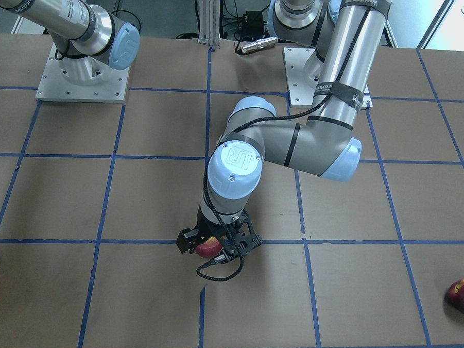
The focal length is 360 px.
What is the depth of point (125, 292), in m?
0.790
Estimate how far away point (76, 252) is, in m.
0.827
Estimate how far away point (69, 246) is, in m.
0.833
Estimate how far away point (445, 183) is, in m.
0.968
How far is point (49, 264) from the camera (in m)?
0.807
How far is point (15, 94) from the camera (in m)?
1.050
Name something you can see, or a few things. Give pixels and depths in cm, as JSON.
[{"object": "aluminium frame post", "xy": [209, 11], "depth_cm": 109.2}]
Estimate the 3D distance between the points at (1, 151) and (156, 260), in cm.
52.2
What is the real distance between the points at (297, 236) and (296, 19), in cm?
54.8
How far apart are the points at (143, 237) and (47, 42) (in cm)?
76.6
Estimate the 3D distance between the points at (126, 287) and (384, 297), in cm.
57.7
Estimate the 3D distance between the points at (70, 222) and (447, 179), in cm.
99.0
